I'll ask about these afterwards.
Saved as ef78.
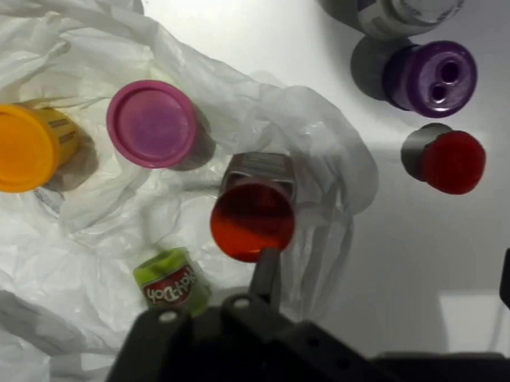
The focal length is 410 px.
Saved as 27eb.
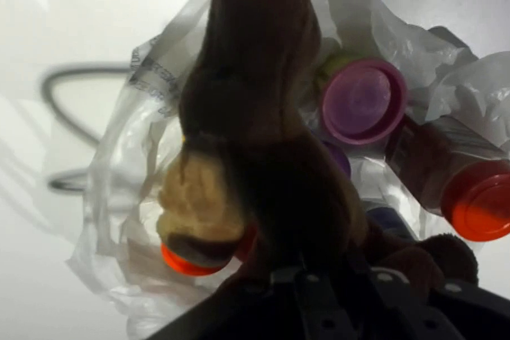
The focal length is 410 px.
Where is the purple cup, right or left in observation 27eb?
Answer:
Right
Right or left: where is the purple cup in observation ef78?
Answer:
Right
